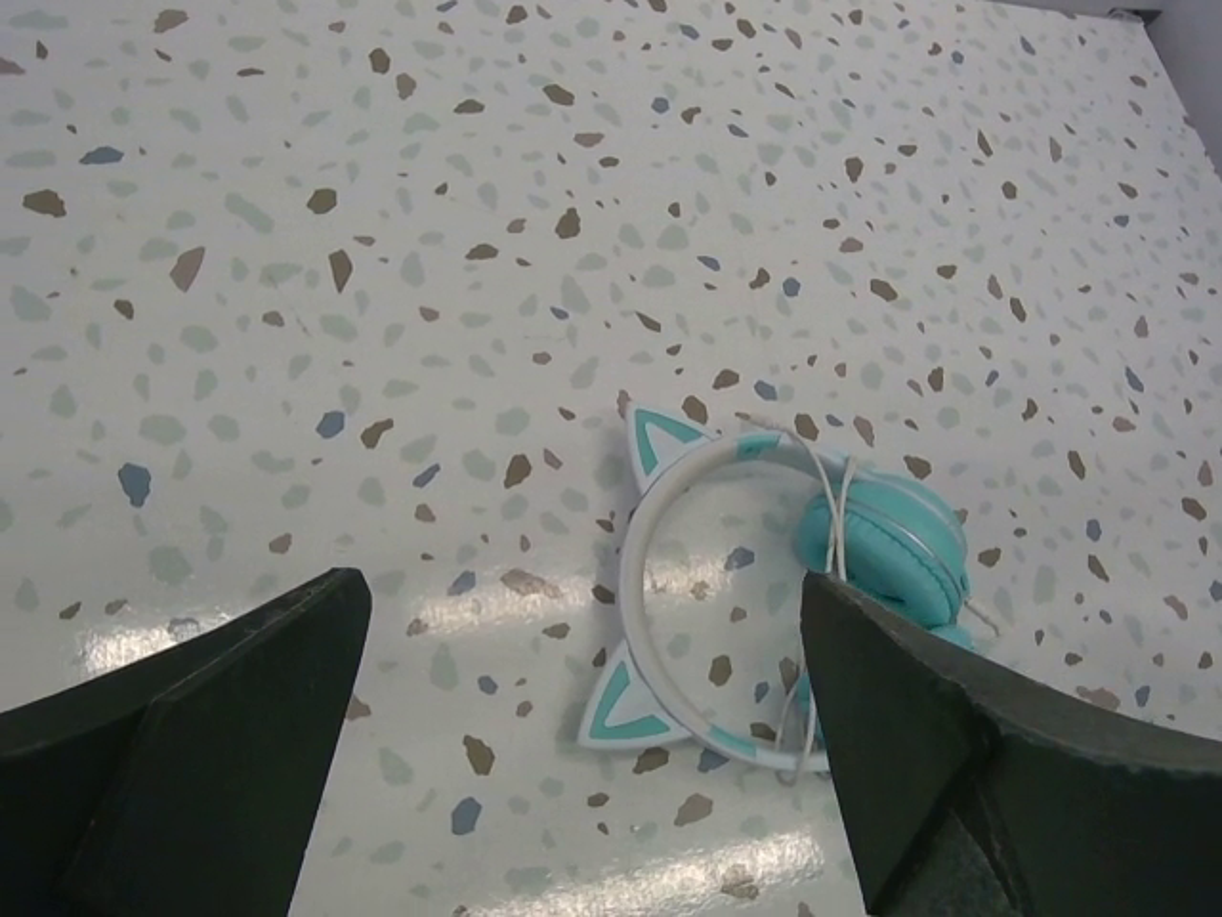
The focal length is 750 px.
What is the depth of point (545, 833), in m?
0.33
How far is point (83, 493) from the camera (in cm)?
33.0
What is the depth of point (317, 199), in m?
0.41
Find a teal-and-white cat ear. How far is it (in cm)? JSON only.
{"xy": [659, 434], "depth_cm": 38.8}
